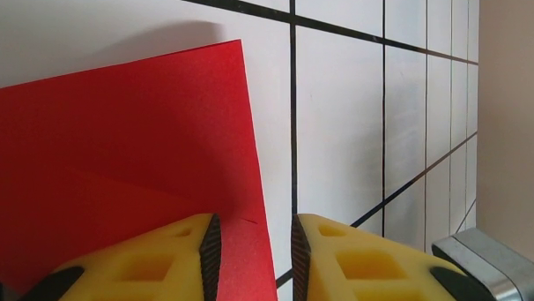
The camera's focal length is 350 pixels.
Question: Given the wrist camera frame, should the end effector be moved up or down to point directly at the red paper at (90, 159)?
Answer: up

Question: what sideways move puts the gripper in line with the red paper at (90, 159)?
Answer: 0.034 meters to the left

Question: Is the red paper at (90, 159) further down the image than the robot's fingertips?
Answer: no

